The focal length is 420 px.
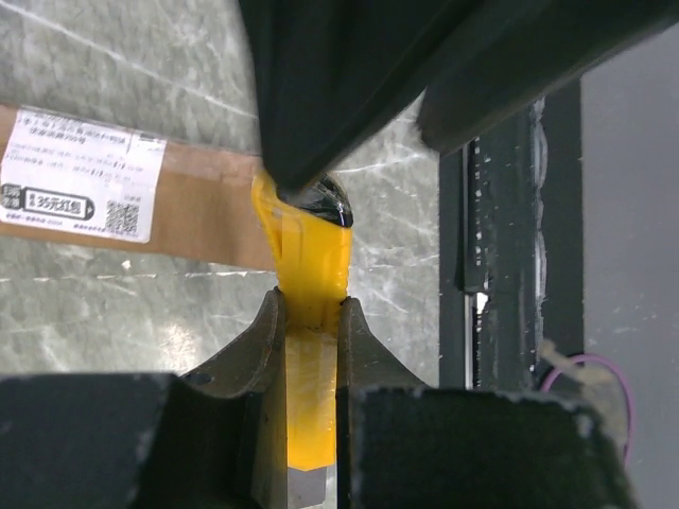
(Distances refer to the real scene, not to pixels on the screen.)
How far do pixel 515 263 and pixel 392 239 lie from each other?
0.410 ft

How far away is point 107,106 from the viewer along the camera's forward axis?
0.981ft

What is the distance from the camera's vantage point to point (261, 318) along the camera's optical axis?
11.7cm

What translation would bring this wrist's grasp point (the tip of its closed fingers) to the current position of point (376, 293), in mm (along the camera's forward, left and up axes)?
(208, -38, -13)

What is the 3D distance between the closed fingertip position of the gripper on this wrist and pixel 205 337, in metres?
0.204

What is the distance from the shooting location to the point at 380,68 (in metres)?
0.070

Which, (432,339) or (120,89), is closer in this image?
(120,89)

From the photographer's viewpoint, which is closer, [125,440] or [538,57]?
[125,440]

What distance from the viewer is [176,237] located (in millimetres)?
242

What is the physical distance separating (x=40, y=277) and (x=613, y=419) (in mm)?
535

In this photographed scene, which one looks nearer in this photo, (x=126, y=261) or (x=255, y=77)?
(x=255, y=77)

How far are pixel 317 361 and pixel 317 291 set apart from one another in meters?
0.027

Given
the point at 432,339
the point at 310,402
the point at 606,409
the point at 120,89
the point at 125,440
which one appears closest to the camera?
the point at 125,440

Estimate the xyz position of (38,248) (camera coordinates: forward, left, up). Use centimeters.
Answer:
(29.1, 21.2, 0.6)

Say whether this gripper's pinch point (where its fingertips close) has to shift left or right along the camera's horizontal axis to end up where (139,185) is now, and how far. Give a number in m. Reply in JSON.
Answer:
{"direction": "left", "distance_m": 0.105}

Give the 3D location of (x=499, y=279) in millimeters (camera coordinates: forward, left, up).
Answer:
(386, -150, -21)

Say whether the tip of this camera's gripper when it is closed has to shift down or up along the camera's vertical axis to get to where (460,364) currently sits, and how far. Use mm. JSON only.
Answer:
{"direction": "down", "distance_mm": 82}

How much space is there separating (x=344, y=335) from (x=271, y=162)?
0.152 feet

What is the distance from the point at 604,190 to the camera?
410 mm

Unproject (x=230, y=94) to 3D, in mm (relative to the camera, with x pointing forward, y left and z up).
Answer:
(321, 83, 126)

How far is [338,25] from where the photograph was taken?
0.072 meters

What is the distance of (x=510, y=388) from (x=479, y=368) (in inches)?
1.57

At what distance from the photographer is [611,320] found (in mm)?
419

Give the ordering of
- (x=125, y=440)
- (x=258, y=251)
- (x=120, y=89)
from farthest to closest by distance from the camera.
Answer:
(x=120, y=89), (x=258, y=251), (x=125, y=440)

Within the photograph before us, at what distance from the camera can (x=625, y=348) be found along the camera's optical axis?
42.5 cm

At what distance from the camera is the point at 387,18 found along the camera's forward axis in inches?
2.56
